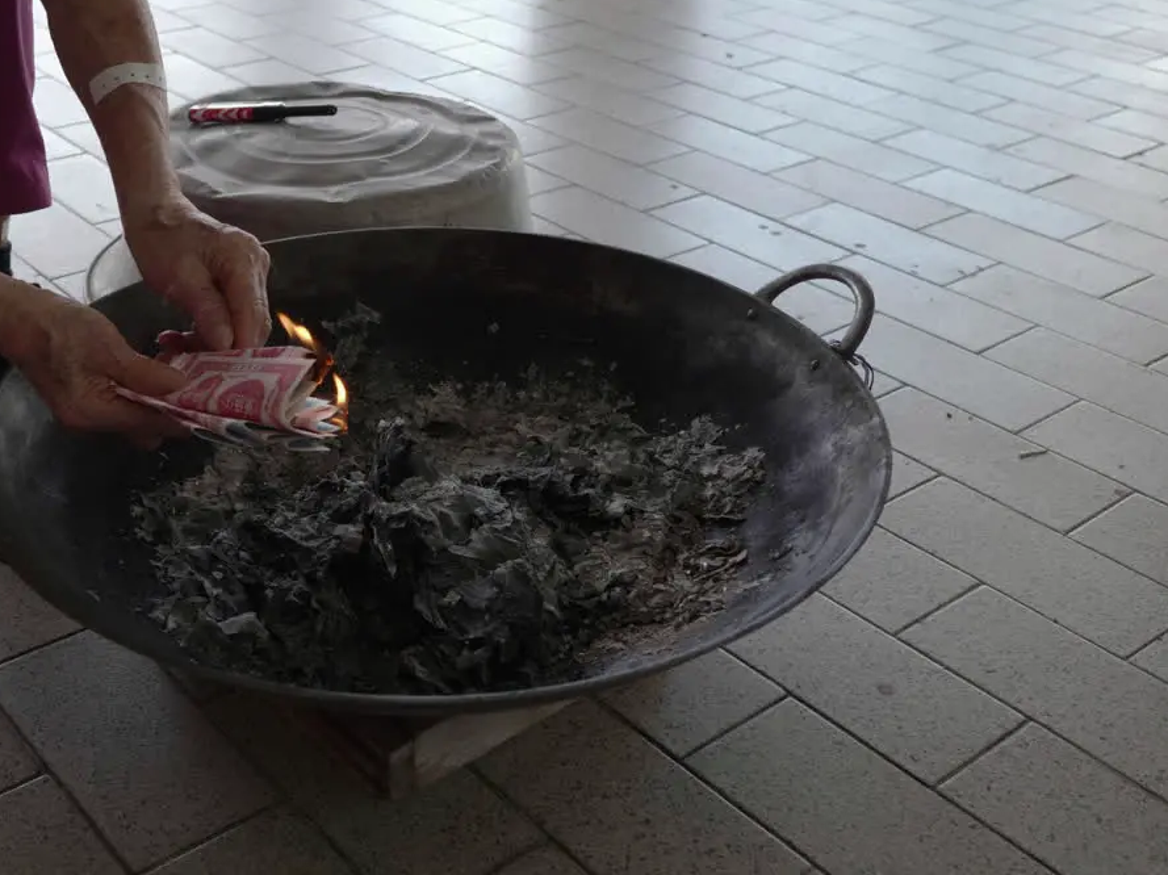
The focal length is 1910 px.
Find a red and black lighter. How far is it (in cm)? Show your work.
Location: (256, 112)
Opposite edges: (187, 114), (335, 108)
Apparent size = sqrt((335 - 187)**2 + (114 - 108)**2) = 148 px
Real size ~ 13.6 cm
Distance = focal length * real size / apparent size = 1910 * 13.6 / 148 = 175.5 cm
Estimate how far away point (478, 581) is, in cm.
128.7
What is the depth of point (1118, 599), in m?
1.517
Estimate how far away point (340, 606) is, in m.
1.302
